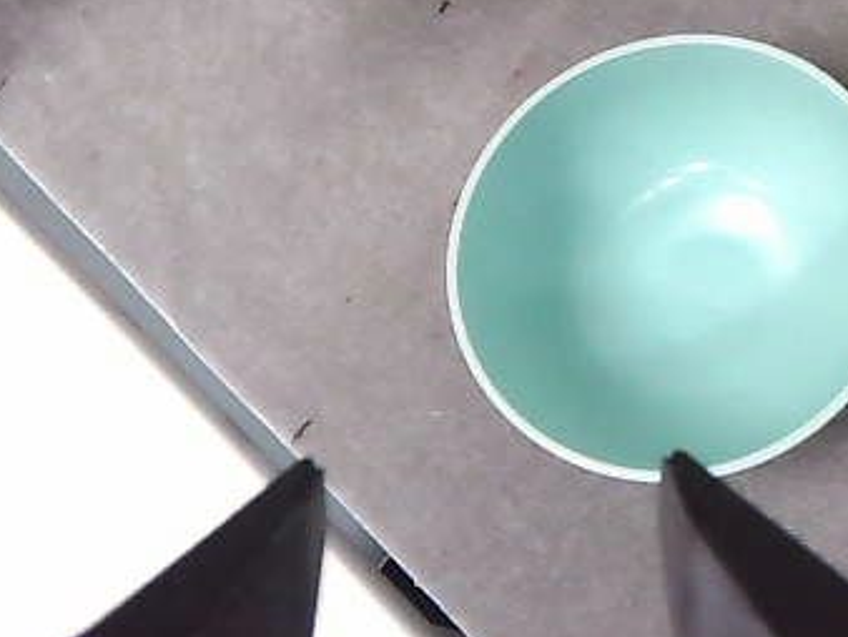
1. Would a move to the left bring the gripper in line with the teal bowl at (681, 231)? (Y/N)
N.
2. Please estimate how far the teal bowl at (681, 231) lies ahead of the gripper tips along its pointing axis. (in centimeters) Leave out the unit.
21.6
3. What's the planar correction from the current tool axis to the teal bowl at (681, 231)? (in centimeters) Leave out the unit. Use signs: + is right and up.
[5.9, -5.5]
